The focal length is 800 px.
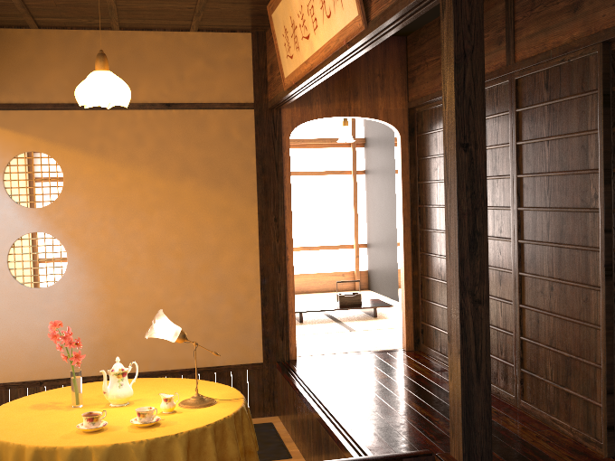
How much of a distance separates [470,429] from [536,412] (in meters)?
2.15

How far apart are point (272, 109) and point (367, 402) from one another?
2488mm

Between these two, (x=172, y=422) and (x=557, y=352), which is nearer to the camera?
(x=172, y=422)

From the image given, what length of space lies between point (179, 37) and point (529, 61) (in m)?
2.85

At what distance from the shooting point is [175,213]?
20.4 ft

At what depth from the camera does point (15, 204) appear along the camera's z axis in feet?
19.6

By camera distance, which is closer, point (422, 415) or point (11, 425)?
point (11, 425)

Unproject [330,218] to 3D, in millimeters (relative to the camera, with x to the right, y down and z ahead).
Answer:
(438, -230, 15125)

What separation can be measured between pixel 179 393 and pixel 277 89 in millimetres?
2458

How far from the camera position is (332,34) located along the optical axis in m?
3.99

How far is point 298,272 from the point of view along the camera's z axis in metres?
15.0

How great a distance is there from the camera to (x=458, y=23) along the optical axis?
251cm

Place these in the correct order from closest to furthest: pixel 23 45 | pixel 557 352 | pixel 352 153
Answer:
pixel 557 352 < pixel 23 45 < pixel 352 153

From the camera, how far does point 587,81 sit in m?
3.91

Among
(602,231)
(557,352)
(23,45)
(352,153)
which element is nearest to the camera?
(602,231)

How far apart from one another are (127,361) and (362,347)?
196cm

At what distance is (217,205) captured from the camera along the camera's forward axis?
6267 millimetres

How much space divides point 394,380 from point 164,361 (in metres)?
1.83

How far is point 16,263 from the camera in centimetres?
879

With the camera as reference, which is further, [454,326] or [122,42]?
[122,42]

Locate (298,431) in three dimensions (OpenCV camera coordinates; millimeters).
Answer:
(-58, 1385, 5512)

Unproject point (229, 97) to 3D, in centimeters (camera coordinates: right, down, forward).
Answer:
(-60, -103, 625)

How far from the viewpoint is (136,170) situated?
6137 mm
